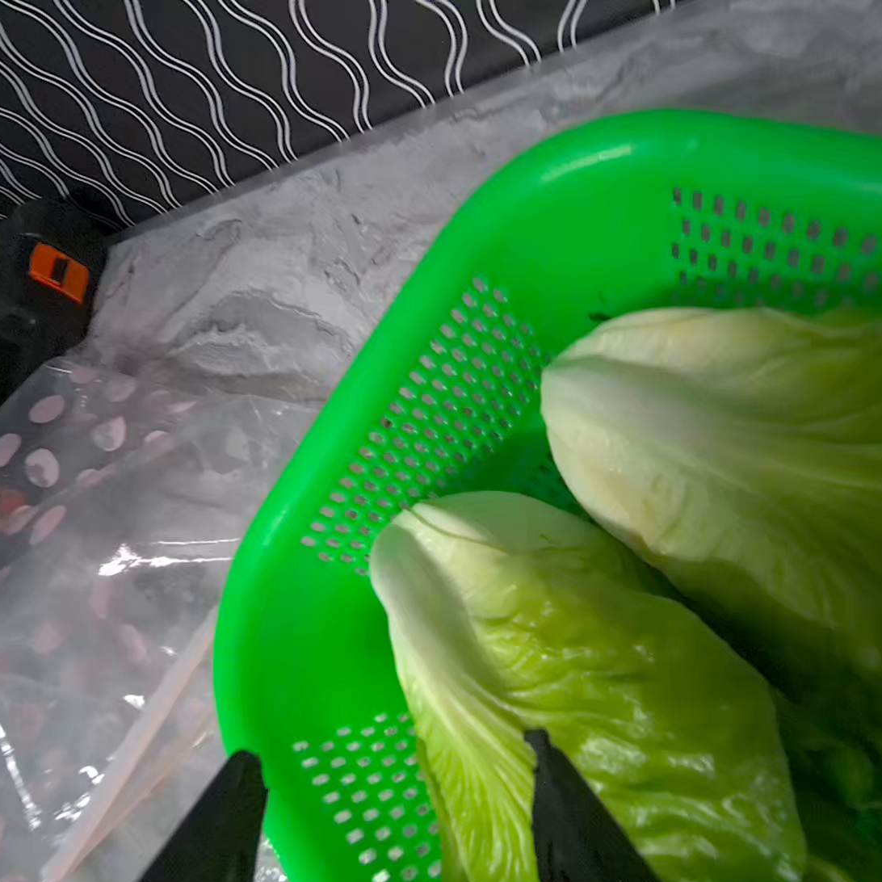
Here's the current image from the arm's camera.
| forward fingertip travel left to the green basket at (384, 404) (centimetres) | 14.6 |
